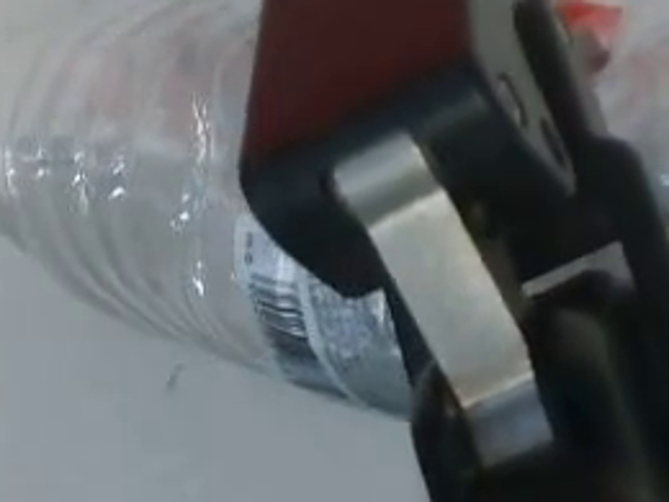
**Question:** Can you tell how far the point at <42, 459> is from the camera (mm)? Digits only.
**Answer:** 613

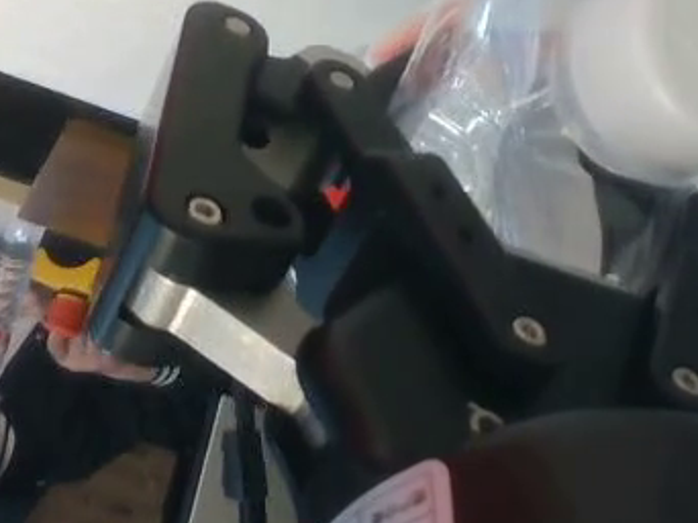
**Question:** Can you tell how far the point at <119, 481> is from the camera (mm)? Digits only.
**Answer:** 3489

